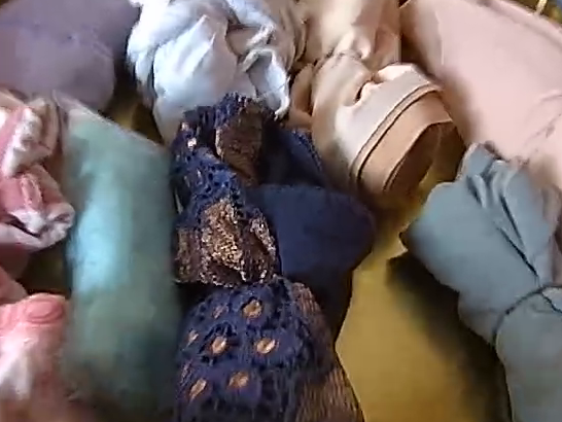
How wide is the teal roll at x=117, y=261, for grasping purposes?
~3.1 cm
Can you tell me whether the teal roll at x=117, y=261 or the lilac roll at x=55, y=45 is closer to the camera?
the teal roll
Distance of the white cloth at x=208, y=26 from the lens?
~22.1 cm
